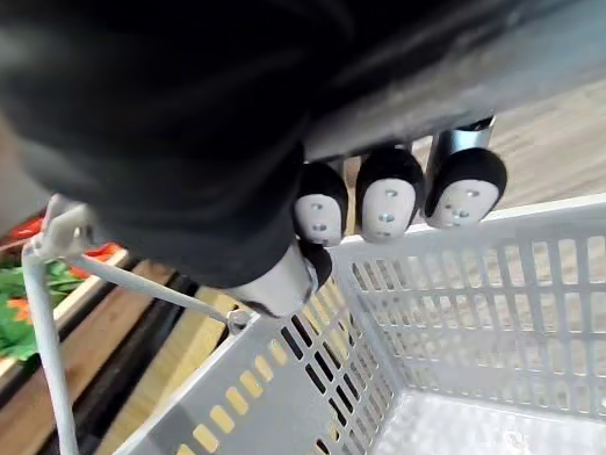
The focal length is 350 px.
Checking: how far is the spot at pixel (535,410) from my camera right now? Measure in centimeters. The spot at pixel (535,410) sits about 27.2 cm away.
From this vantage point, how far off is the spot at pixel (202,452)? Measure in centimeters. About 19.3 cm.
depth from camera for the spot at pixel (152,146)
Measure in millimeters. 55 mm, roughly.
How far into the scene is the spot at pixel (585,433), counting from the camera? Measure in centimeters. Its depth is about 24.5 cm.
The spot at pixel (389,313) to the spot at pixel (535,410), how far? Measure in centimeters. I'd say 14.2 cm.
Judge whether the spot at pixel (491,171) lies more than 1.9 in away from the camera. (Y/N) Y
